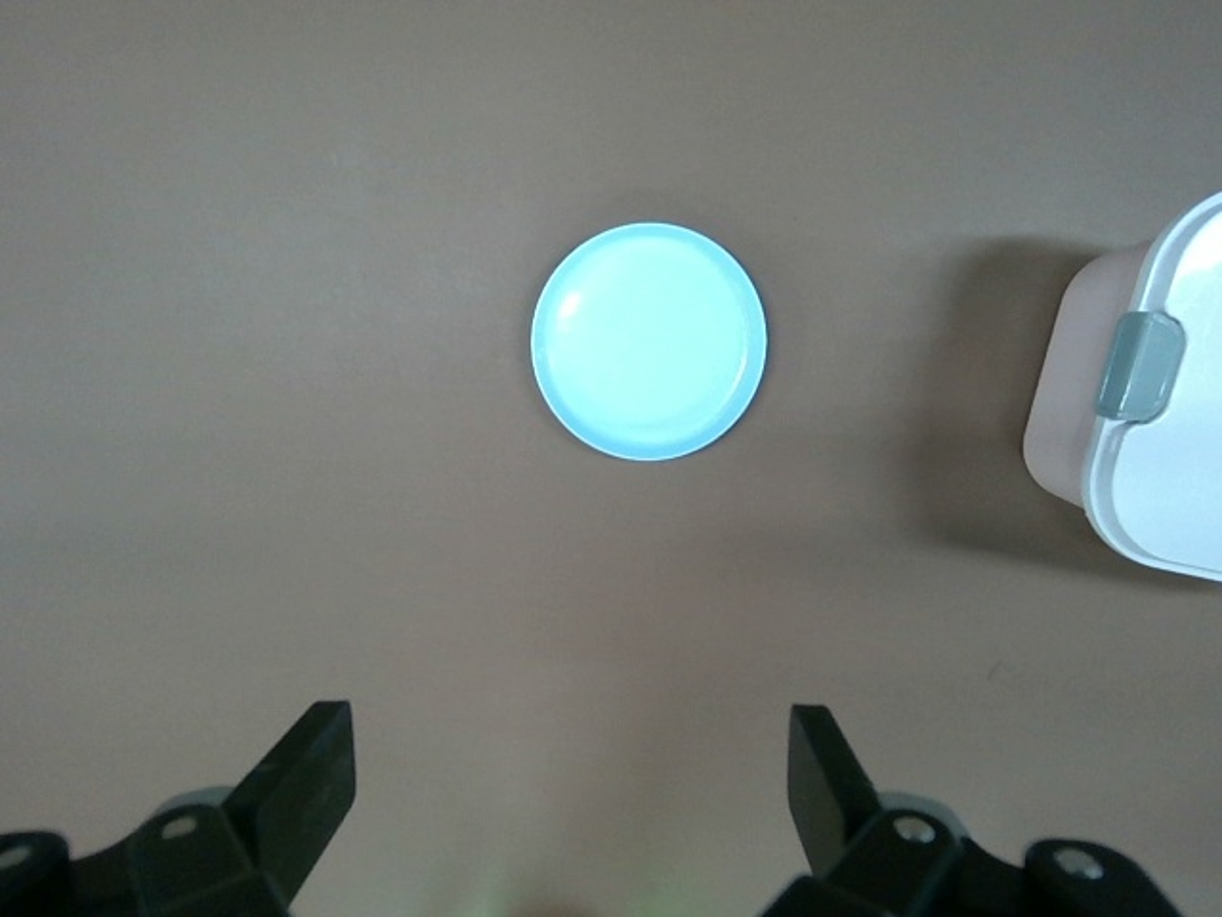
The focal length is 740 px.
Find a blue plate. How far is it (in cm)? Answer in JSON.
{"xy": [652, 333], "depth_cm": 59.3}
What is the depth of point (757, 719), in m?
0.652
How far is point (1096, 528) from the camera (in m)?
0.475
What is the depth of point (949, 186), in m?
0.577
